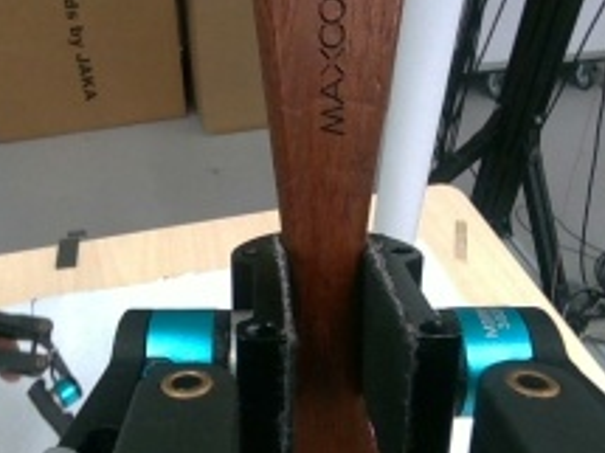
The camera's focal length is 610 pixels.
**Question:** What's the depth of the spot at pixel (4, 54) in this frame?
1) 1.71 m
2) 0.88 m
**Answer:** 1)

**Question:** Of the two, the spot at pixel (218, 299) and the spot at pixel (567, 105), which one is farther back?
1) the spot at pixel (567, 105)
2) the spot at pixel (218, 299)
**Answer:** 1)

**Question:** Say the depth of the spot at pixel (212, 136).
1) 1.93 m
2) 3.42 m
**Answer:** 1)

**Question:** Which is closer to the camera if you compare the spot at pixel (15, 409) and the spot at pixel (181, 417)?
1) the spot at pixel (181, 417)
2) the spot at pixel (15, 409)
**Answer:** 1)

